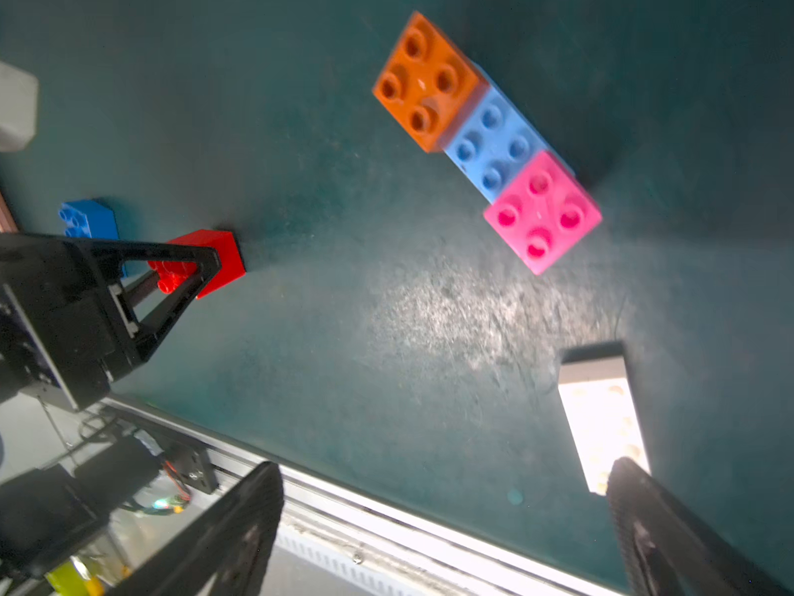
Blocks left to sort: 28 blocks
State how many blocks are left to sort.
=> There are 28 blocks left to sort.
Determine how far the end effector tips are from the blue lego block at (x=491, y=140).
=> 12.4 centimetres
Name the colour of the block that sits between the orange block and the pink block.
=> Light blue
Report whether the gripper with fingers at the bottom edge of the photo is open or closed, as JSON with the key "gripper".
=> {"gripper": "open"}
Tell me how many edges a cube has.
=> A cube has 12 edges.
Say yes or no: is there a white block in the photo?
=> Yes, there is.
